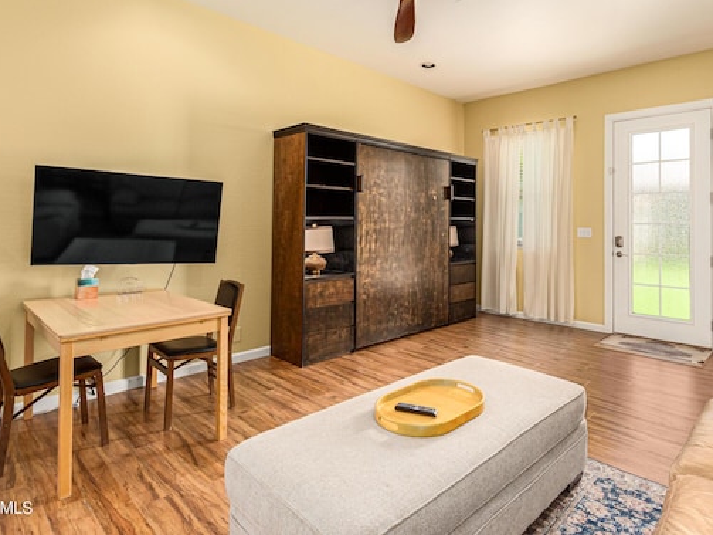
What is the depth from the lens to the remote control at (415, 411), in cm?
166.0
